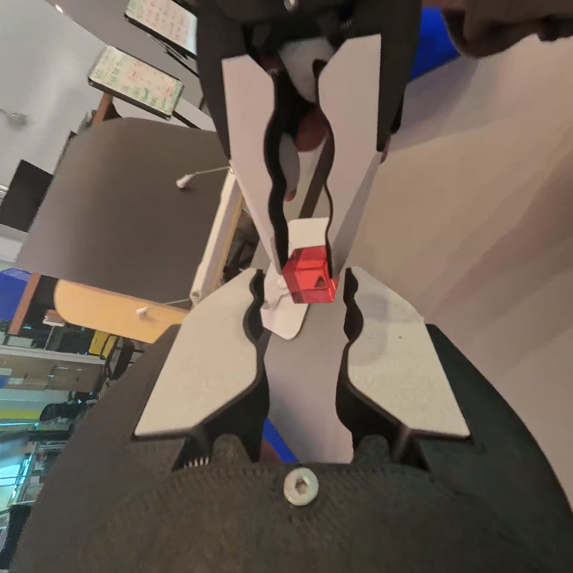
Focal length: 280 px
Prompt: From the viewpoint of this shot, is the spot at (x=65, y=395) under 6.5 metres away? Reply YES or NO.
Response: YES

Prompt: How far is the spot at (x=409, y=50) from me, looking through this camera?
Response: The z-distance from the camera to the spot at (x=409, y=50) is 0.105 metres.

